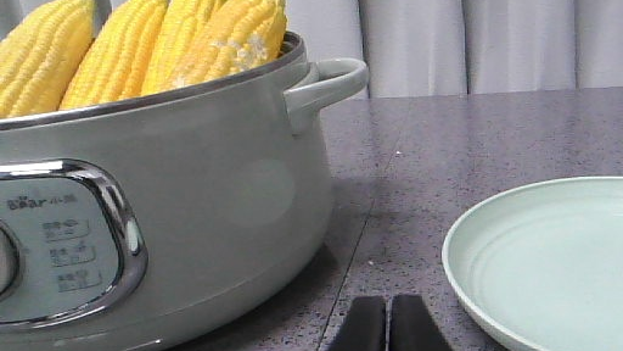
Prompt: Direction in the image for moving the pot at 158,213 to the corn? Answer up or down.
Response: Up.

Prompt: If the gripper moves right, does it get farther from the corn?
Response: Yes.

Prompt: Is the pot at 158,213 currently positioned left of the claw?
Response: Yes.

